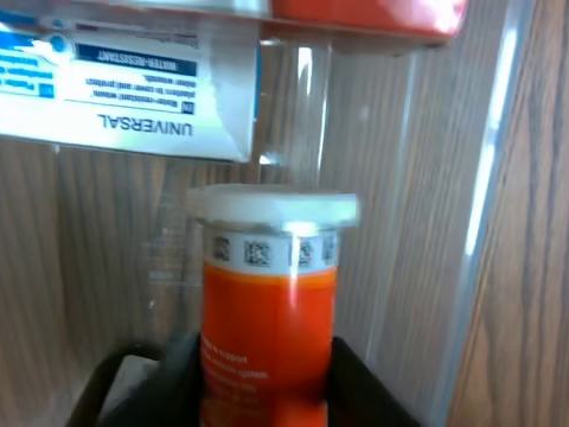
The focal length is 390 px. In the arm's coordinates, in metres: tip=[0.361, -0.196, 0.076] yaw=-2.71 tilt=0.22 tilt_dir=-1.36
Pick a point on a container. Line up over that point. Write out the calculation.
Container: pixel (273, 224)
Where the gripper would land: (258, 351)
Error right in the image ≈ 0.002 m
Error up in the image ≈ 0.038 m
Image right, in the arm's axes = (cos(yaw), sin(yaw)) = (cos(-2.71), sin(-2.71)) = (-0.908, -0.418)
Image up, in the arm's axes = (-sin(yaw), cos(yaw)) = (0.418, -0.908)
Move = error right × image right + error up × image up = 0.002 × (-0.908, -0.418) + 0.038 × (0.418, -0.908) = (0.014, -0.035) m
New position = tip + move = (0.361, -0.196) + (0.014, -0.035) = (0.375, -0.231) m
Length of the move = √(0.014² + (-0.035)²) = 0.038 m
Lined up before moving (within 0.02 m)? 0.038 ≥ 0.02, so no
